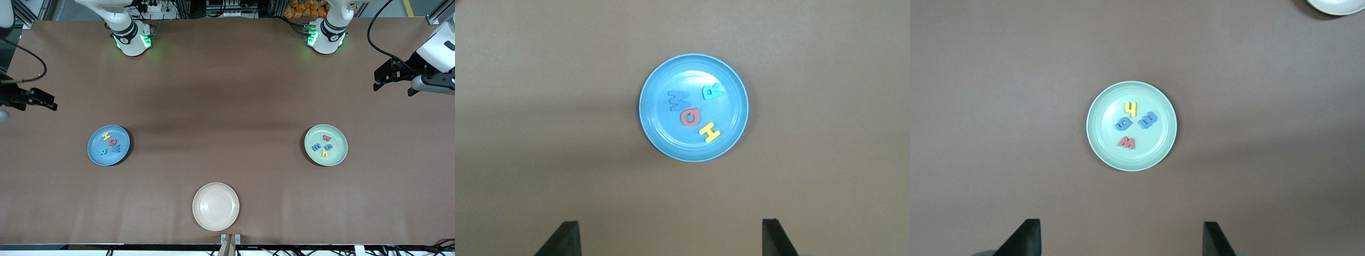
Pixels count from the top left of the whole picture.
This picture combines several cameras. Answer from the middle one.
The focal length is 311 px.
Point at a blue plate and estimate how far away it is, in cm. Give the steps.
Pixel: (655, 129)
Opposite edges: (639, 108), (749, 108)
Span in the image = 749 − 639 = 110 px
True span ≈ 19.8 cm
Distance = focal length × true span ÷ span in the image = 311 × 19.8 ÷ 110 = 56.0 cm
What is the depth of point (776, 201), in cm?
61.0
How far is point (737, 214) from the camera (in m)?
0.61
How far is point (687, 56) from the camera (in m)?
0.55
